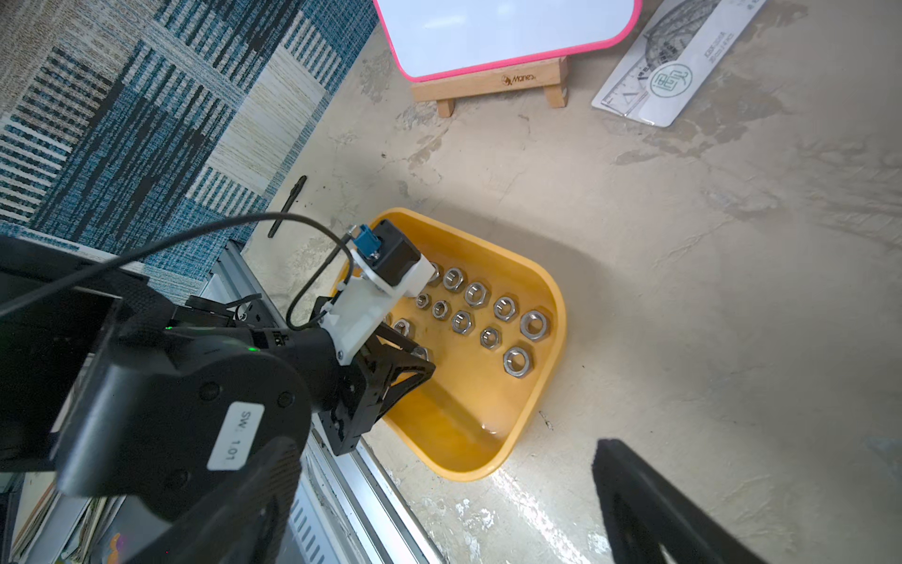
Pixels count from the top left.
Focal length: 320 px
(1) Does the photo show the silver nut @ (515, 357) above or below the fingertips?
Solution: above
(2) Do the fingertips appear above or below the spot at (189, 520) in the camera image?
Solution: above
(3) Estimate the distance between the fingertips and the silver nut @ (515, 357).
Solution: roughly 21.1cm
